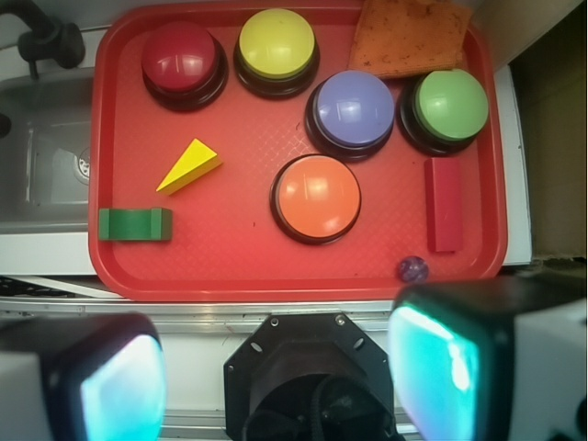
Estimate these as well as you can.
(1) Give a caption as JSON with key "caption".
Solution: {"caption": "Colourful buttons and blocks on a red tray"}
(2) How far into the scene is the spot at pixel x=430, y=275, counting from the camera?
Solution: approx. 29.4 cm
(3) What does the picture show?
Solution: A top-down view of a red tray beside a grey sink, holding five round coloured buttons, a few blocks, a small purple ball and a flat orange item.
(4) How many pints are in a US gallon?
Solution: There are 8 US pints in a US gallon.
(5) What's the range from the camera to the red tray seen at x=229, y=267?
Solution: approx. 29.0 cm
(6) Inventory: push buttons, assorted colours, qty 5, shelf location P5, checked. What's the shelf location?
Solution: P5
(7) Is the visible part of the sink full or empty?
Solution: It looks empty
